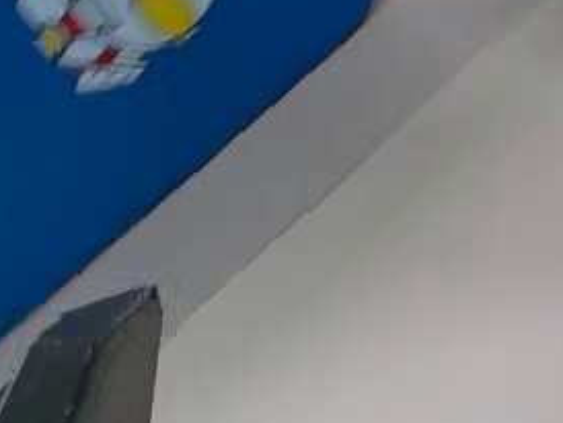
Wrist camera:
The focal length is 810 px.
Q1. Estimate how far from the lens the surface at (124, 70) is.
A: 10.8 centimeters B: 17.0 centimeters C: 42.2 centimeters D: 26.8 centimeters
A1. D

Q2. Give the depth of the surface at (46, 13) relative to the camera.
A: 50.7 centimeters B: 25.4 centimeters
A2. B

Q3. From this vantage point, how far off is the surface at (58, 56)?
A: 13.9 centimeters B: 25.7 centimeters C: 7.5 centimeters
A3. B

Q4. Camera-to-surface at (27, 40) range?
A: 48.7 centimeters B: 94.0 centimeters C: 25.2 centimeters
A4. C

